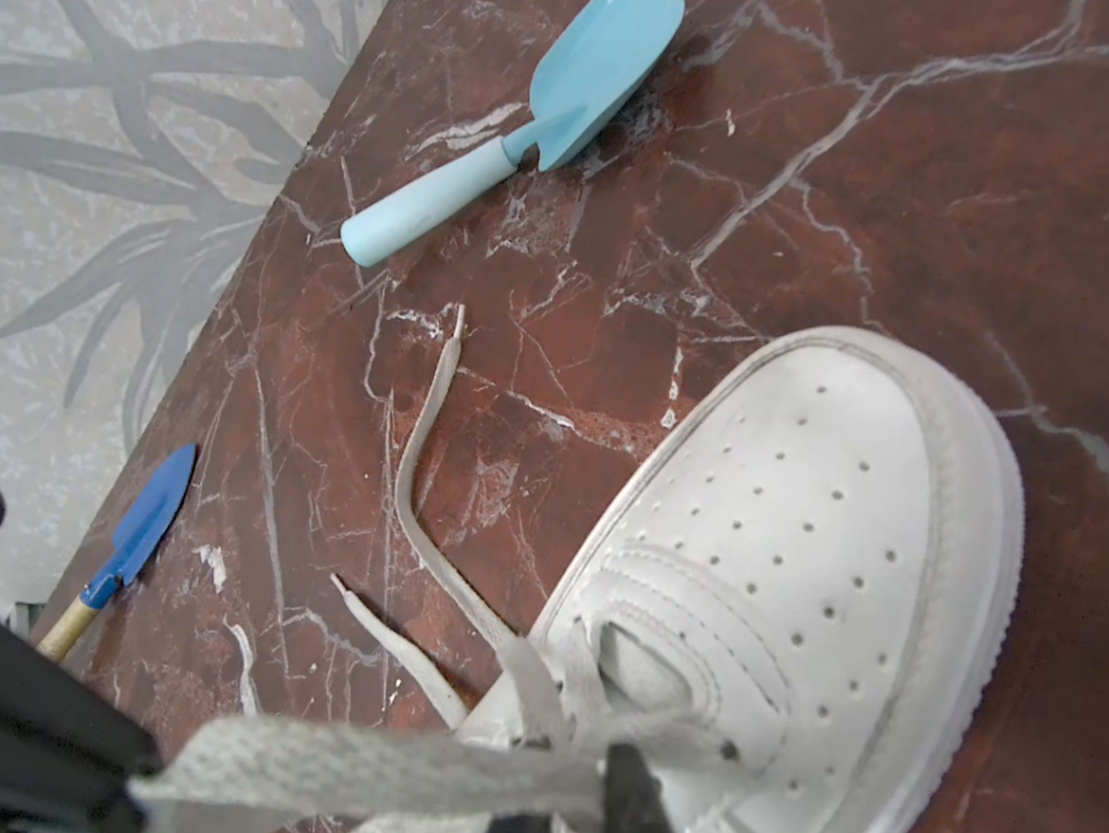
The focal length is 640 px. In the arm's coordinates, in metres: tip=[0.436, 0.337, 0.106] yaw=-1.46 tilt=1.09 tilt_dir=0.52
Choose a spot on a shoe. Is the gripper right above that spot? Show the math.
Shoe: pixel (767, 632)
Where the gripper would land: (563, 772)
Error right in the image ≈ 0.022 m
Error up in the image ≈ 0.020 m
Image right, in the arm's axes = (cos(yaw), sin(yaw)) = (cos(-1.46), sin(-1.46)) = (0.111, -0.994)
Image up, in the arm's axes = (-sin(yaw), cos(yaw)) = (0.994, 0.111)
Move = error right × image right + error up × image up = 0.022 × (0.111, -0.994) + 0.020 × (0.994, 0.111) = (0.022, -0.020) m
New position = tip + move = (0.436, 0.337) + (0.022, -0.020) = (0.458, 0.317) m
Distance to move = √(0.022² + (-0.020)²) = 0.030 m
Lined up (within 0.02 m)? 0.030 ≥ 0.02, so no
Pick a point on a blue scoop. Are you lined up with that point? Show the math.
Blue scoop: pixel (609, 47)
Where the gripper would land: (563, 772)
Error right in the image ≈ -0.029 m, ignoring height (the point only appears right of the landing spot because of the viewpoint)
Error up in the image ≈ 0.263 m
Image right, in the arm's axes = (cos(yaw), sin(yaw)) = (cos(-1.46), sin(-1.46)) = (0.111, -0.994)
Image up, in the arm's axes = (-sin(yaw), cos(yaw)) = (0.994, 0.111)
Move = error right × image right + error up × image up = -0.029 × (0.111, -0.994) + 0.263 × (0.994, 0.111) = (0.258, 0.058) m
New position = tip + move = (0.436, 0.337) + (0.258, 0.058) = (0.694, 0.395) m
Distance to move = √(0.258² + 0.058²) = 0.264 m
Lined up (within 0.02 m)? 0.264 ≥ 0.02, so no
